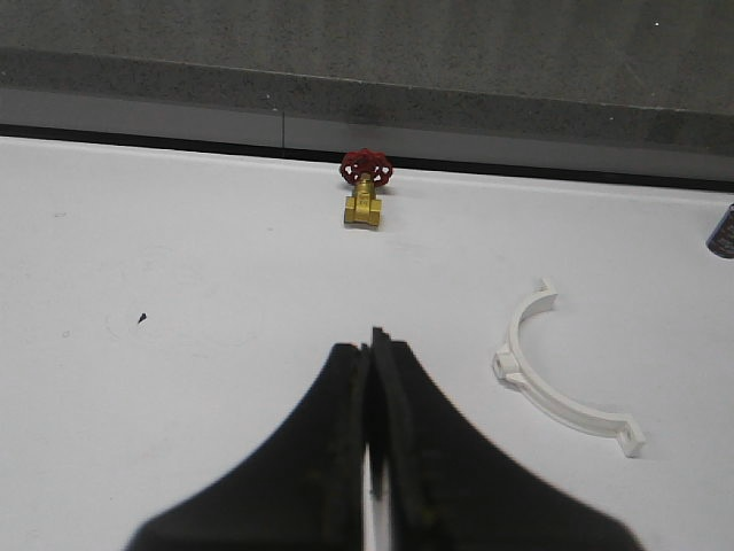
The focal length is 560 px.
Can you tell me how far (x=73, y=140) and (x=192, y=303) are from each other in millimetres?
269

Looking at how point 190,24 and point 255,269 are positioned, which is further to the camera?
point 190,24

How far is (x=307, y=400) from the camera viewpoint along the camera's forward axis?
95mm

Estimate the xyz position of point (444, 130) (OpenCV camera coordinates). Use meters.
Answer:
(0.079, -0.123, 0.579)

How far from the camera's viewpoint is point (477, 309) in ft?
1.528

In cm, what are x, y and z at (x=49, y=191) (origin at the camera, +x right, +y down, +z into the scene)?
(-29.2, -5.4, 52.1)

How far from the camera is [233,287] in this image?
0.457 metres

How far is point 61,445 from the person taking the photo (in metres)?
0.346

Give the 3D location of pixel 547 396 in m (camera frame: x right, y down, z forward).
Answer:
(0.124, 0.101, 0.390)

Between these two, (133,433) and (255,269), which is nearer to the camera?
(133,433)

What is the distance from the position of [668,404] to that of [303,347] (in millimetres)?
269

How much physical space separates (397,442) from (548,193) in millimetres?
558

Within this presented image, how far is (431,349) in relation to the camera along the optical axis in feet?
1.410

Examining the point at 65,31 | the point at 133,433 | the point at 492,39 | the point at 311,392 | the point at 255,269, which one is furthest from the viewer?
the point at 492,39

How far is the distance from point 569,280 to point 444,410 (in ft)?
1.455

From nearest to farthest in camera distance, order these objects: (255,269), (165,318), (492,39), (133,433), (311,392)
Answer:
(311,392) → (133,433) → (165,318) → (255,269) → (492,39)

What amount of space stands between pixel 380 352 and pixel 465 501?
2.11 inches

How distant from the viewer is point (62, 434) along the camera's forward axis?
0.351 metres

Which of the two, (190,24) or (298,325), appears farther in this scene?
(190,24)

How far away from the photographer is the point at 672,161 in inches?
23.97

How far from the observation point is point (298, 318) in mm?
439

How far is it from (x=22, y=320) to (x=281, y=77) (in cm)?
30.0

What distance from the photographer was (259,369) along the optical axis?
401 mm
